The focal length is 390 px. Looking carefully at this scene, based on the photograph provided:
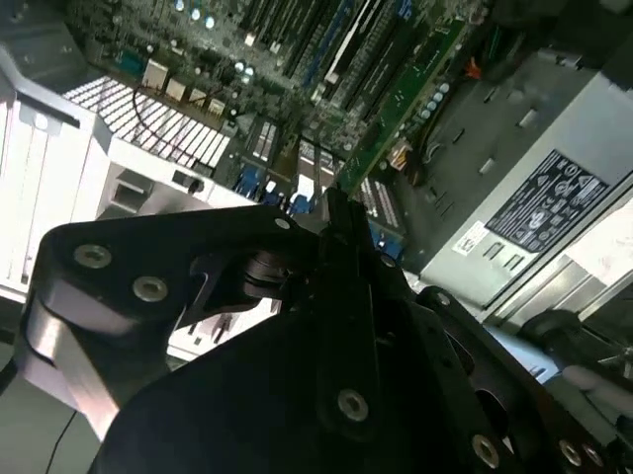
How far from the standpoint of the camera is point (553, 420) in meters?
0.088

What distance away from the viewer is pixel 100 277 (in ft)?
0.233

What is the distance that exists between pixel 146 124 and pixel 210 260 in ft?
0.762

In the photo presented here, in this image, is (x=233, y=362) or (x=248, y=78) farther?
(x=248, y=78)

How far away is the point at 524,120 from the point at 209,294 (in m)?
0.239

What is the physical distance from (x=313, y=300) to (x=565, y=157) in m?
0.222

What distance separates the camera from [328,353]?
0.074 meters

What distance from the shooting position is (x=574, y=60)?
0.765 ft

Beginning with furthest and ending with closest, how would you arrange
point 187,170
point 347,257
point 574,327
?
point 574,327
point 187,170
point 347,257

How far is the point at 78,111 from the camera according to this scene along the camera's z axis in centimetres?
23.6

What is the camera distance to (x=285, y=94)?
1.186 ft

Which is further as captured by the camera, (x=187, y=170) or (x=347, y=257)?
(x=187, y=170)

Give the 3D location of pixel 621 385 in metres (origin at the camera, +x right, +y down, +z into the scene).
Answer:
(0.373, 0.185, 0.471)

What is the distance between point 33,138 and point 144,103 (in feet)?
0.599

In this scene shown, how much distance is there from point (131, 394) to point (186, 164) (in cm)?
21.6

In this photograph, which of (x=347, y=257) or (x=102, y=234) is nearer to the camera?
(x=102, y=234)

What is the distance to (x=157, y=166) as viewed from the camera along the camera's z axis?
23.9 cm

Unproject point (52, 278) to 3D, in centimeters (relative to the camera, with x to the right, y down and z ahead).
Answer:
(-4.6, 0.8, 6.9)

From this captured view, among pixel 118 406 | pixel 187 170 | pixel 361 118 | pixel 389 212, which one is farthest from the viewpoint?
pixel 361 118

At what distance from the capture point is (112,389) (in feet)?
0.214

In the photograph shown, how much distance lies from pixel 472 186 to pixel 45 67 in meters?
0.300

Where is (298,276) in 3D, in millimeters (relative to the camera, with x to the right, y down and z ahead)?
(-5, 13, 118)

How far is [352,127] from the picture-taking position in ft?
1.243
